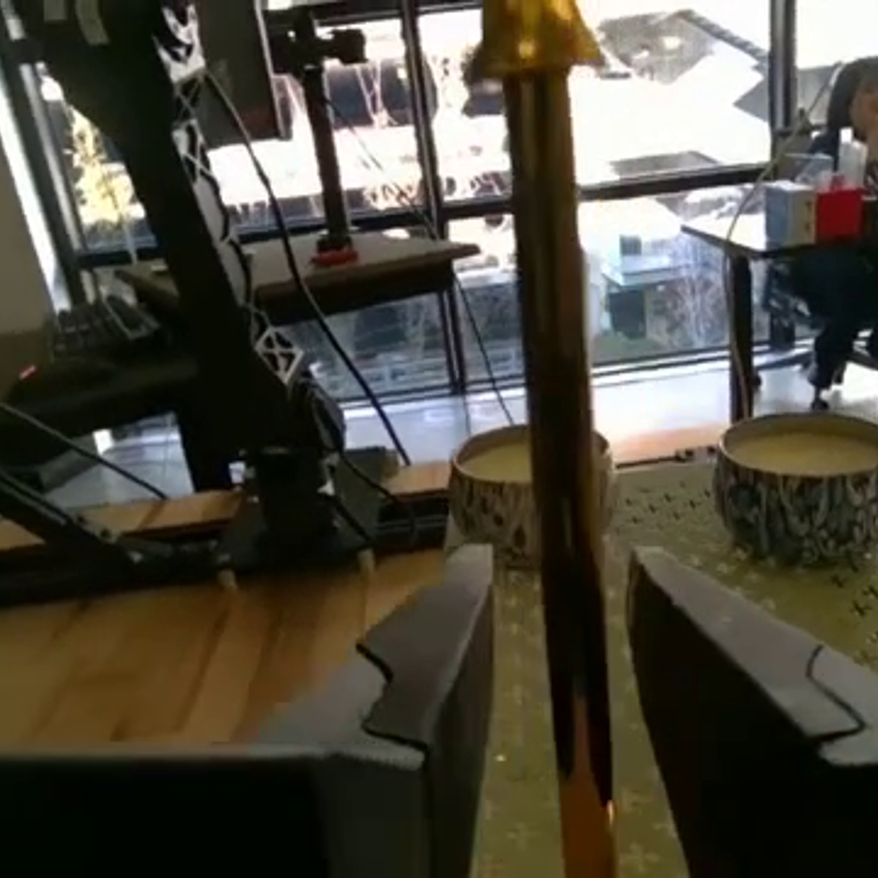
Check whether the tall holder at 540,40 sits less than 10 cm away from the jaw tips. Yes.
